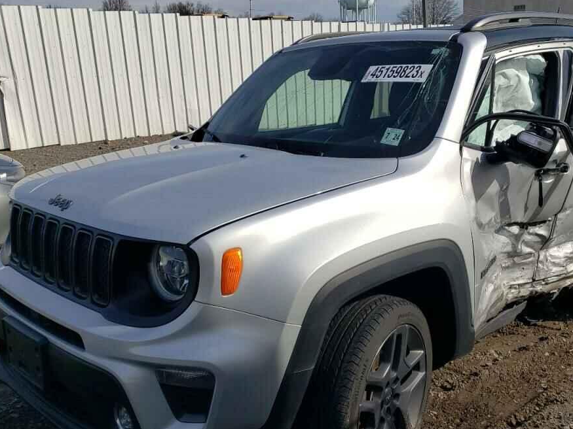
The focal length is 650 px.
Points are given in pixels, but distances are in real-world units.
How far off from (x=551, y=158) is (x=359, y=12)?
2609 cm

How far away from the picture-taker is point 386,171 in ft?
8.96

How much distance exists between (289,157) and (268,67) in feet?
4.47

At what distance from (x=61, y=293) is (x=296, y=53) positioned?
2.20 metres

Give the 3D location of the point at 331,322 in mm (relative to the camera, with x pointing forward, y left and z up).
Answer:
(2461, -171, -414)

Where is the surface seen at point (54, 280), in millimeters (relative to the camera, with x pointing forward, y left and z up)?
(2680, 933, -270)

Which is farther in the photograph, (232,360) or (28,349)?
(28,349)

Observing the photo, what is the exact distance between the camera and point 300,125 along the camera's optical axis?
11.5 feet

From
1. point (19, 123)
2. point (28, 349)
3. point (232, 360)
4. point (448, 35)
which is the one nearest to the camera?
point (232, 360)

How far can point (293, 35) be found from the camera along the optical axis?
47.1ft

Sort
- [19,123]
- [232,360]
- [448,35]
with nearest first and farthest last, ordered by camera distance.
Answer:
[232,360], [448,35], [19,123]

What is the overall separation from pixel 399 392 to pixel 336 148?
3.80 ft

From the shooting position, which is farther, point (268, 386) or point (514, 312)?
point (514, 312)

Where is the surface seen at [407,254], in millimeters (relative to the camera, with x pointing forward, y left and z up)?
(2614, -494, -162)

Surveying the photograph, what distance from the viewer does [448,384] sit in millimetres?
3653

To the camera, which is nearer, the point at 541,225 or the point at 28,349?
the point at 28,349

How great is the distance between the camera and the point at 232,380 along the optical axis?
2.15 metres

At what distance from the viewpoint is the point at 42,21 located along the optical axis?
11.1m

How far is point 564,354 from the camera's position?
3.96m

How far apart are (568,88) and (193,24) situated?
1024 cm

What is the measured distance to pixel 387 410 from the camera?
2726 mm

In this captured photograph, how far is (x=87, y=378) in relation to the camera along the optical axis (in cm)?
234

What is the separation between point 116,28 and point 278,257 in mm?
10789
